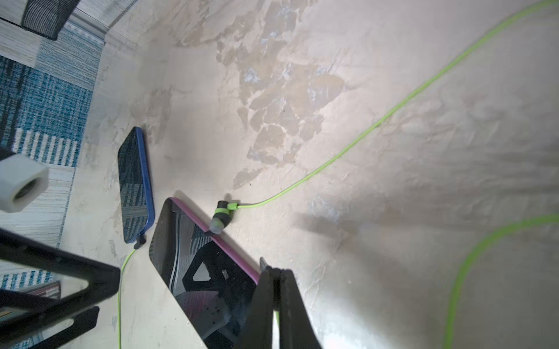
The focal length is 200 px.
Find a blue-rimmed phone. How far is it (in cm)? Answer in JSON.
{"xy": [136, 199], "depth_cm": 26.4}
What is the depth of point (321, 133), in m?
0.138
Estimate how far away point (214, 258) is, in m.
0.171
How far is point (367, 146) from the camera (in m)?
0.120
